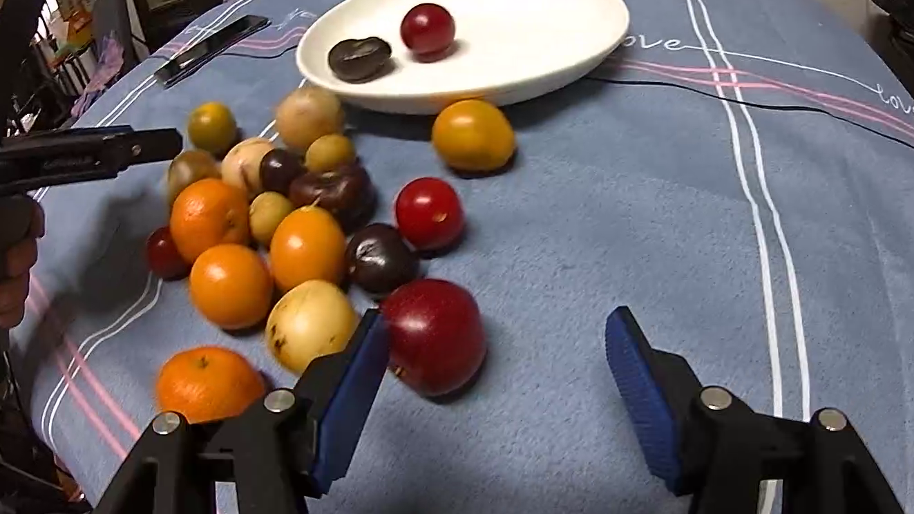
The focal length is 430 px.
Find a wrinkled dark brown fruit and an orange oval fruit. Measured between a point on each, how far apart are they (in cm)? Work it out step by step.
Wrinkled dark brown fruit: at (381, 263), depth ≈ 15.9 cm
Orange oval fruit: at (231, 282), depth ≈ 14.8 cm
Difference in the image plane ≈ 6.6 cm
Depth difference = 15.9 - 14.8 = 1.1 cm
Distance = √(difference in the image plane² + depth difference²) = √(6.6² + 1.1²) = 6.7 cm
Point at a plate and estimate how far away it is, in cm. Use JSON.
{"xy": [534, 29], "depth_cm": 32.5}
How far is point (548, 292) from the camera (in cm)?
16.7
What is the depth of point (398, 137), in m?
0.248
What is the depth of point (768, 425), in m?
0.066
